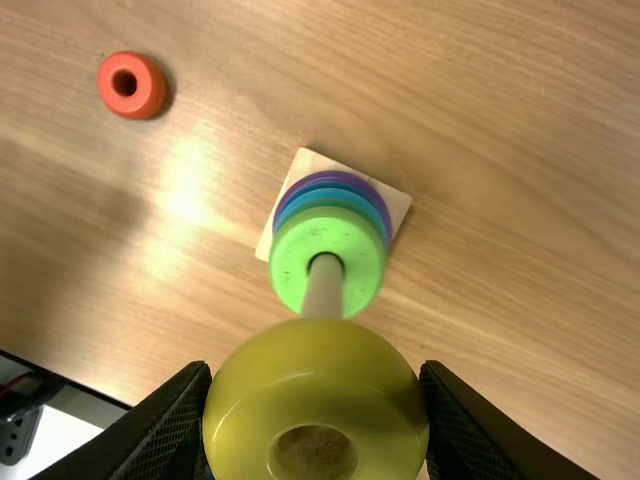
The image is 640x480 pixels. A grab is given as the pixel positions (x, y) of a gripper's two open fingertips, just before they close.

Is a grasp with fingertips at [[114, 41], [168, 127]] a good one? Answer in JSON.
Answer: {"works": true}

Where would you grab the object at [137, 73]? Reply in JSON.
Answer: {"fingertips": [[128, 133], [147, 39]]}

